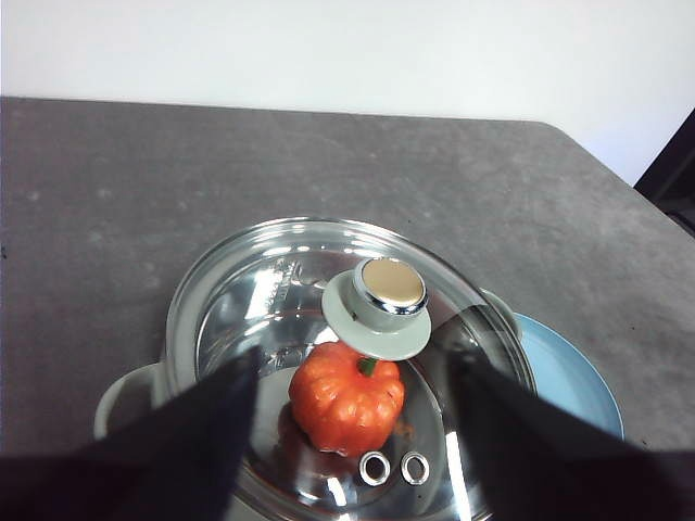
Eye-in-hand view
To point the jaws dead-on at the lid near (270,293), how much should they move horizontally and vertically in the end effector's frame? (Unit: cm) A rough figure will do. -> To line the gripper up with the lid near (270,293) in its own frame, it should move 6 centimetres left and 8 centimetres down.
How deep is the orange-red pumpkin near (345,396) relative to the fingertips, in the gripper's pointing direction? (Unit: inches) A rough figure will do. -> The orange-red pumpkin near (345,396): 6 inches.
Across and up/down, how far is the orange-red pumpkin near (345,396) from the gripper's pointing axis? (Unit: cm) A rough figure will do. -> The gripper should go 1 centimetre left and 12 centimetres down.
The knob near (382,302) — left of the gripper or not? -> Nope.
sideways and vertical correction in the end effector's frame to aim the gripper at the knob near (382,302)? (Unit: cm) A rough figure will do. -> To center the knob near (382,302) on the tool axis, the gripper moves 2 centimetres right and 4 centimetres down.
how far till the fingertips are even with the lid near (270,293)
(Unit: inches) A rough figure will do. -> Approximately 9 inches.
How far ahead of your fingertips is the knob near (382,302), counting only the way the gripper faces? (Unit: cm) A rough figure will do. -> The knob near (382,302): 13 centimetres.
